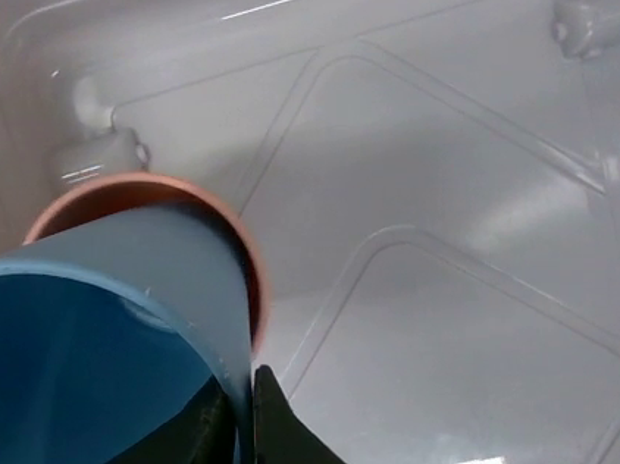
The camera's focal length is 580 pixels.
Imagine arms parked at each side of the frame. Which arm, left or right, would need to stretch more to reach the blue cup at (x=50, y=353)? Answer in JSON.

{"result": "right"}

Which side of the image, left or right, is farther from the plastic bin at (x=465, y=147)? Answer in JSON.

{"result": "left"}

To grab the plastic bin at (x=465, y=147), should the gripper move toward the right or left side of the image? Answer in JSON.

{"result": "right"}

If the wrist turned the camera toward the blue cup at (x=50, y=353), would it be turning right or left? Answer in JSON.

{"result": "left"}

